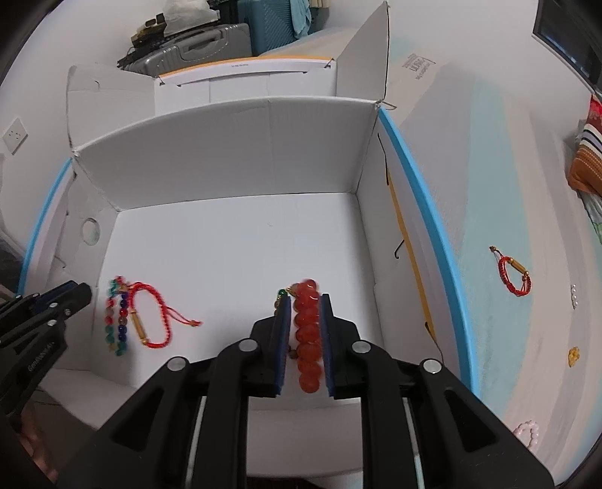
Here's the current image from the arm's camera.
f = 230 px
Of point 445,147 and point 257,289, the more remote from the camera is point 445,147.
The front-to-back separation from point 313,425 back to the open white cardboard box at 233,151 is 0.047m.
From where the picture was taken, point 362,191 is about 0.234m away.
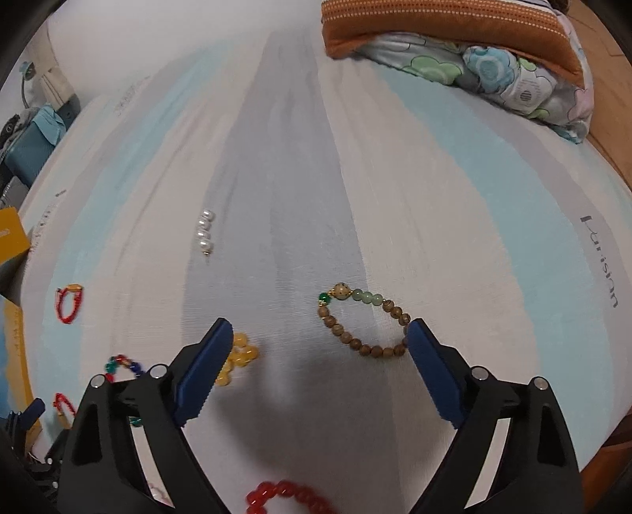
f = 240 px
The front-to-back separation from point 446,237 back to point 200,191 is 0.043m.
From where the picture was taken, point 247,298 is about 0.175m away.
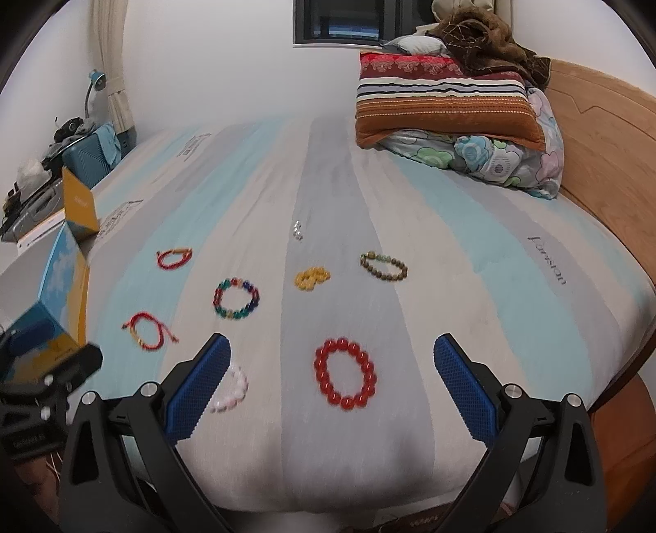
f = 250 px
The front-to-back separation from point 488,363 back to point 297,133 is 0.682m.
From where the picture was taken, point 233,370 is about 0.236m away.
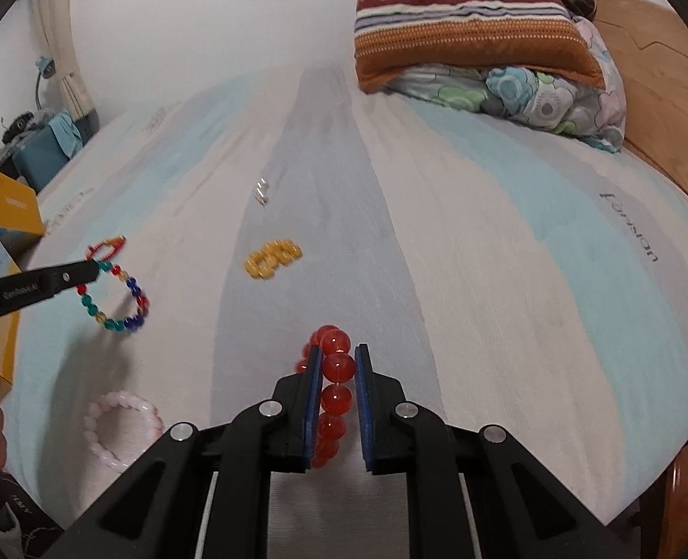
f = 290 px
The front-to-back separation from point 332,408 back to point 481,324 is 0.081m.
From where the picture was taken, point 179,233 is about 0.276m away.
